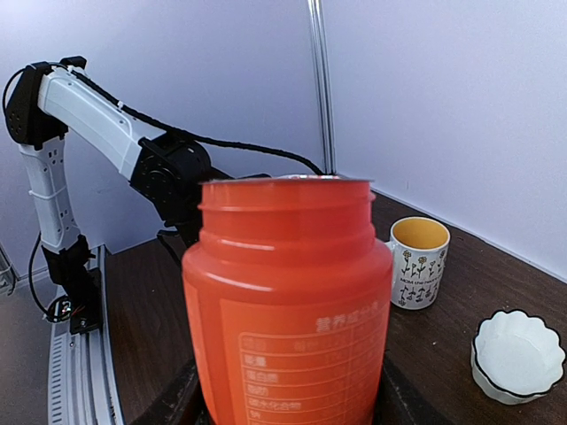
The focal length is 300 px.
<question>Am I right that the point at x=133, y=282 is closer to the camera than the point at x=484, y=285, or not? True or false?</question>
<answer>False</answer>
<question>Judging by depth only, is the point at x=529, y=52 nearer to the viewer than the point at x=493, y=151? True or false?</question>
<answer>True</answer>
<question>Which object, the point at x=500, y=232 or the point at x=198, y=45, has more distance to the camera? Tell me briefly.</question>
<answer>Farther: the point at x=198, y=45</answer>
<question>Estimate the distance that separates the point at x=500, y=232 and the point at x=529, y=52. (Unit: centimeters) Tell me briefly.</question>
<answer>Approximately 36.5 centimeters.</answer>
<question>depth from camera for the point at x=407, y=103
(Unit: centimeters) Tell me briefly.</question>
<answer>The depth is 64.7 centimeters.</answer>
